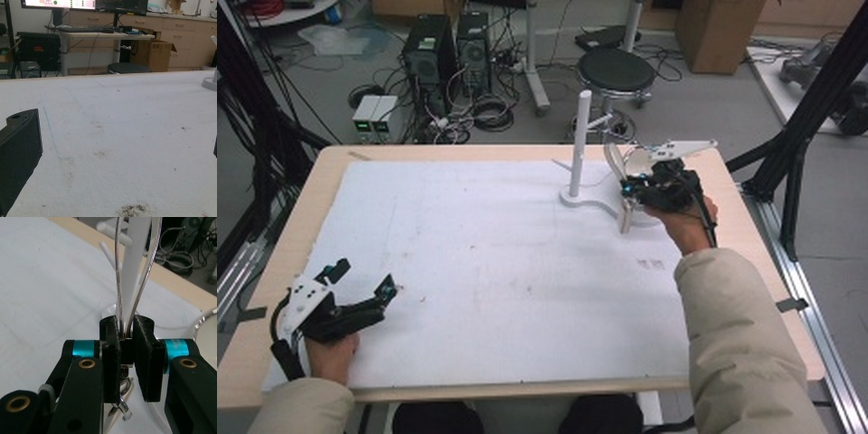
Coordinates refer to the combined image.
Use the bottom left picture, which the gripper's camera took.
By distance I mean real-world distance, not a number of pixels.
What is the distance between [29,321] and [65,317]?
5.3 cm

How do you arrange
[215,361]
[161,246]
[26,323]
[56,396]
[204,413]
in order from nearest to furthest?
1. [204,413]
2. [56,396]
3. [215,361]
4. [26,323]
5. [161,246]

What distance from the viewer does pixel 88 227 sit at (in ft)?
1.50

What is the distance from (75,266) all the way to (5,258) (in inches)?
5.23

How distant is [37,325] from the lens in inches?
11.16

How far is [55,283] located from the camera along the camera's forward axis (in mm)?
338

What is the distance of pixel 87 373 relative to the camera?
6.6cm

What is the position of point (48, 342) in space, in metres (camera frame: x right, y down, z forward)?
(-0.083, 0.023, 0.270)

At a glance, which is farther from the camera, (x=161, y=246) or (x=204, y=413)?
(x=161, y=246)

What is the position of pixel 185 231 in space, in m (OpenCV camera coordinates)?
(0.573, -0.702, 1.479)

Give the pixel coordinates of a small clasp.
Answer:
(123,407)

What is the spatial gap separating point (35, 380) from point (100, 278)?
20.7cm

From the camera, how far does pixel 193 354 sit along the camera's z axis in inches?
3.22

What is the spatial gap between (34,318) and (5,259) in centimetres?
15.7

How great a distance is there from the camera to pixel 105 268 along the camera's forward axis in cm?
37.7

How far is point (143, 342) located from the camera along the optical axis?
8.8cm

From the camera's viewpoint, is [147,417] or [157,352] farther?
[147,417]

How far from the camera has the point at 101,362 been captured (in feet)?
0.24
